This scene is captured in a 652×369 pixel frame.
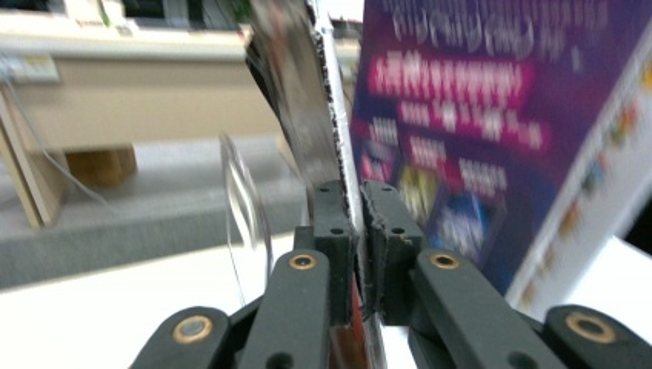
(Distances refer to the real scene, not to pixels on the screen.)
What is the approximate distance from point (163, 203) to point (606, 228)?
1653 millimetres

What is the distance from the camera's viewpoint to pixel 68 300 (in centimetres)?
30.2

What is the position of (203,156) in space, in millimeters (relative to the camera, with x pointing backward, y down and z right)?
(-2064, -179, -755)

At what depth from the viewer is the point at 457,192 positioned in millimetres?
232

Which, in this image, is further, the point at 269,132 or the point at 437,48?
the point at 269,132

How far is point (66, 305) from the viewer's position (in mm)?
297

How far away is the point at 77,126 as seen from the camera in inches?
48.73

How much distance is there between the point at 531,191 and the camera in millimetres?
191

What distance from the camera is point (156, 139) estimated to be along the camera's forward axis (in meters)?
1.37

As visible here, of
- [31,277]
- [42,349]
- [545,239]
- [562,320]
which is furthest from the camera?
[31,277]

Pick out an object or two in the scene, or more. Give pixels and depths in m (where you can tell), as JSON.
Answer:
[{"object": "purple cover", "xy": [475, 131], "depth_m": 0.214}, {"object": "clear plastic divider", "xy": [245, 208]}]

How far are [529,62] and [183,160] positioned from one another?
2.04 metres

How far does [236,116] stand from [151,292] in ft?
4.07

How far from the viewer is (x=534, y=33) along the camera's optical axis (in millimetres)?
178

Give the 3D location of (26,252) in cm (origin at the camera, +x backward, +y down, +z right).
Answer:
(-120.9, 24.8, -109.1)

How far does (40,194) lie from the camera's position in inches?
51.13

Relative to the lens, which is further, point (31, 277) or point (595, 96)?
point (31, 277)

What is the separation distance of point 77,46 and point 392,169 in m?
1.30
